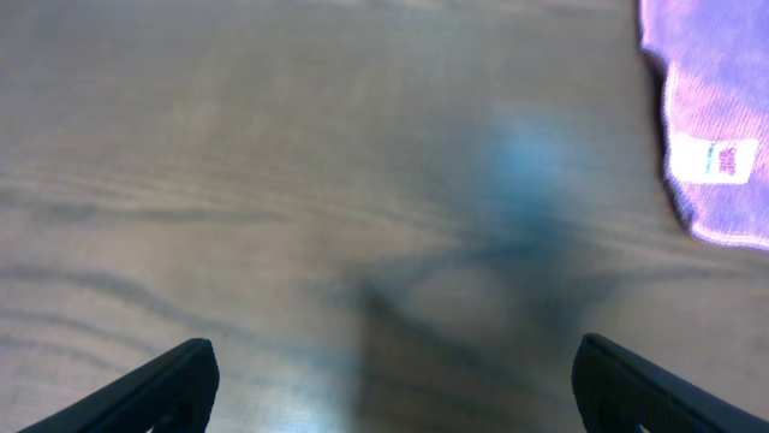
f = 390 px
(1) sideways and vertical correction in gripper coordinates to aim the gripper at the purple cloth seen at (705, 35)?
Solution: right: 20.7 centimetres; up: 6.8 centimetres
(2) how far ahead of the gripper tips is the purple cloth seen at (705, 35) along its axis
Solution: 20.7 centimetres
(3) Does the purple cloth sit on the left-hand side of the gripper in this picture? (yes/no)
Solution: no
